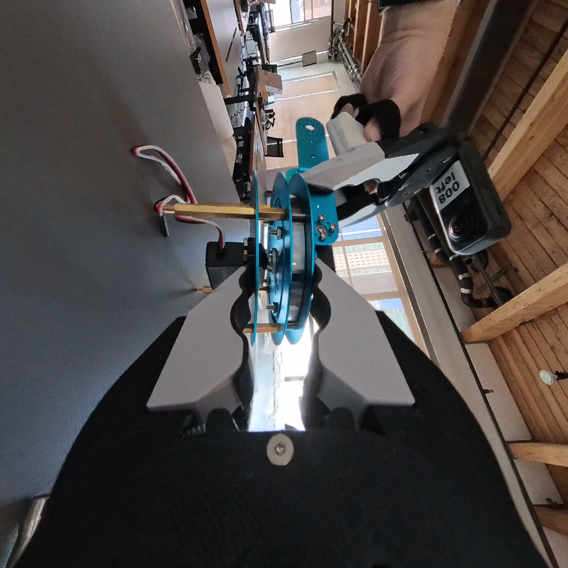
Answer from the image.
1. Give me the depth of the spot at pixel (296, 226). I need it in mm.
Its depth is about 131 millimeters.
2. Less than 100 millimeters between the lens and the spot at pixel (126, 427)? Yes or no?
Yes.
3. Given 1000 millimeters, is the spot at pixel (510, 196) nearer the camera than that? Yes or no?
No.
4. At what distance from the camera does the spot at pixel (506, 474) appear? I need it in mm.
About 2311 millimeters from the camera.
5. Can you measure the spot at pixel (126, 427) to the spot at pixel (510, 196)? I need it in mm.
Roughly 3686 millimeters.
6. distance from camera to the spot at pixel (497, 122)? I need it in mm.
It's about 2652 millimeters away.
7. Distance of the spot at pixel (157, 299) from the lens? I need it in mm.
155 millimeters.
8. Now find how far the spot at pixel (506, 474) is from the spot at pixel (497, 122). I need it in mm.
Just about 3664 millimeters.
